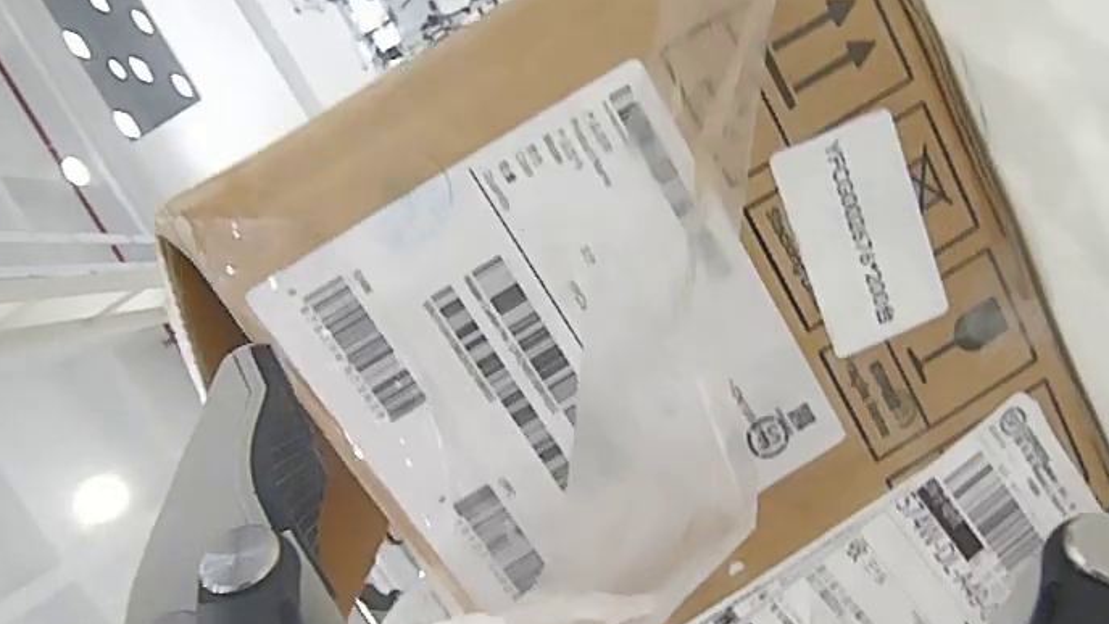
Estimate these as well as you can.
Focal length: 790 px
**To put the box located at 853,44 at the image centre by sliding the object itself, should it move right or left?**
Left.

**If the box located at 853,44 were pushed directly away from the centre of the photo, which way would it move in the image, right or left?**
Right.

